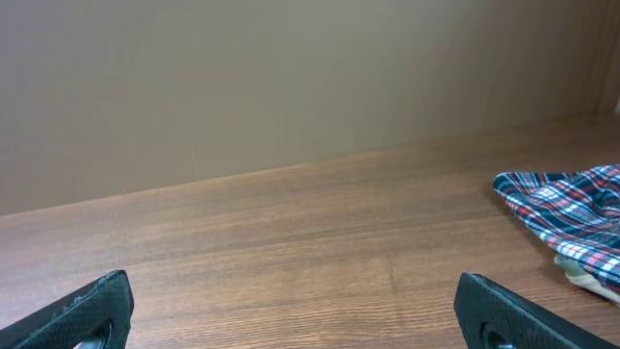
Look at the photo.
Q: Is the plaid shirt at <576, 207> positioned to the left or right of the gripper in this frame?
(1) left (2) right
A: (2) right
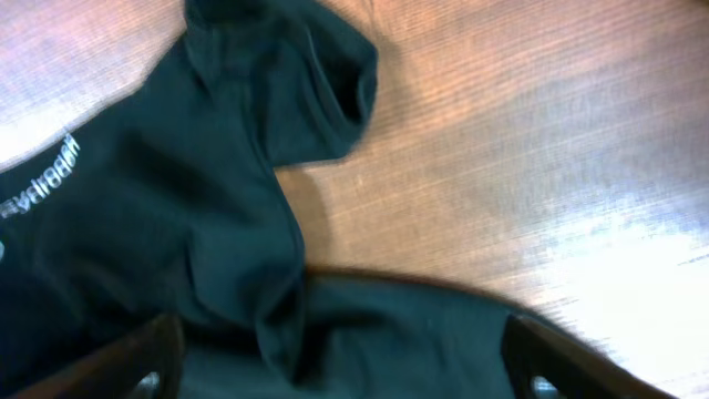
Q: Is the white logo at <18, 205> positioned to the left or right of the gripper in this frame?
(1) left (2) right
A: (1) left
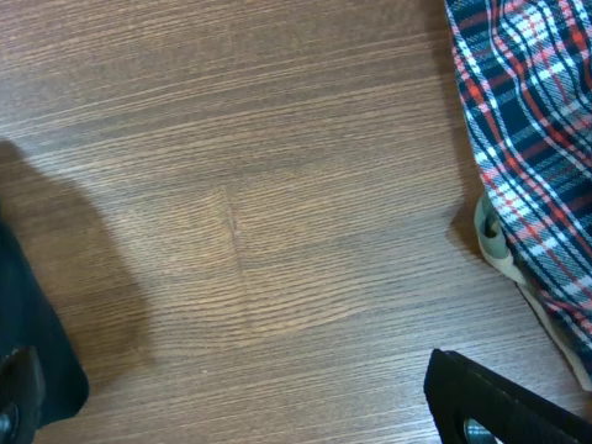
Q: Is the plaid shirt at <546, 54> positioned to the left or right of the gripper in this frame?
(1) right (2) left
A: (1) right
